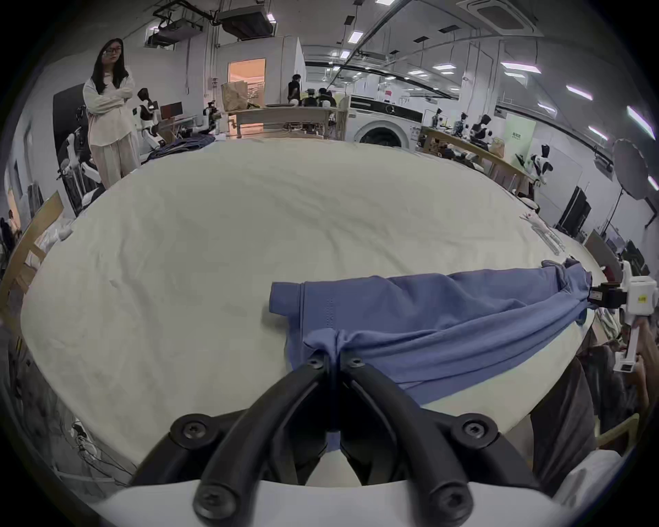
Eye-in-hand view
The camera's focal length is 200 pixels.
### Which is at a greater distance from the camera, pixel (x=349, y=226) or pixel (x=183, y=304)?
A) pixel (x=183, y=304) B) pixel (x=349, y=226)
B)

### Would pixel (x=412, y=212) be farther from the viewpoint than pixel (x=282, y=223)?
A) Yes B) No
A)

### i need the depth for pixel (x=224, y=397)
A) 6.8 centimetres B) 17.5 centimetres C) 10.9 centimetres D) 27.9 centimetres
C)

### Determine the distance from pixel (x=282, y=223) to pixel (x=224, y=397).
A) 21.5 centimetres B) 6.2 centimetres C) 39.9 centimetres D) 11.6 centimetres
A)

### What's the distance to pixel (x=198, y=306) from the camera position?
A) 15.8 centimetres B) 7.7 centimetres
A)

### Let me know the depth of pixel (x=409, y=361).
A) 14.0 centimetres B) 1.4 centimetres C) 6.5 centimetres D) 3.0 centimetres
A)

